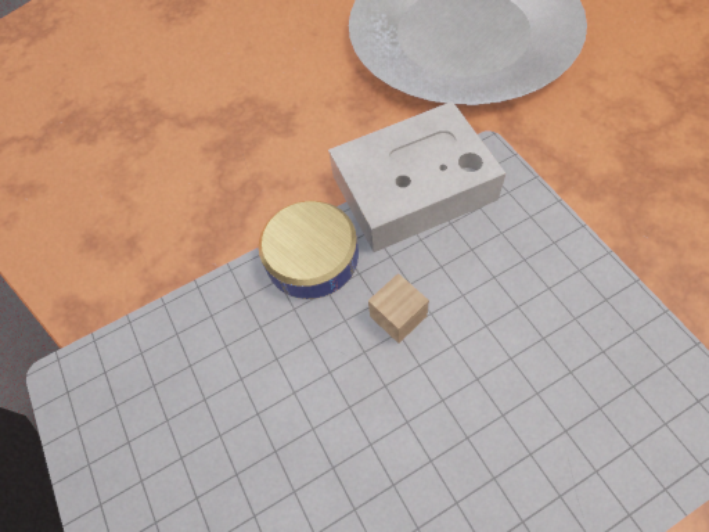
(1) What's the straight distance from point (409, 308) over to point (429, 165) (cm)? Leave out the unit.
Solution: 13.7
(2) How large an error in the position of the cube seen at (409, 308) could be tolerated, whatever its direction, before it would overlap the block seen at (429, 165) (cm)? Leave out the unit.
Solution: 4.4
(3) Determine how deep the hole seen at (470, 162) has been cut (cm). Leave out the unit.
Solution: 2.2
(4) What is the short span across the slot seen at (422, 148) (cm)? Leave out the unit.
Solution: 2.2
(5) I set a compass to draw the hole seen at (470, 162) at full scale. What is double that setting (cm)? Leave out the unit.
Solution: 2.2
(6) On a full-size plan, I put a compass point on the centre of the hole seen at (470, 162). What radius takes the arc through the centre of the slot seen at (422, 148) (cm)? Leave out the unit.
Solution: 4.5
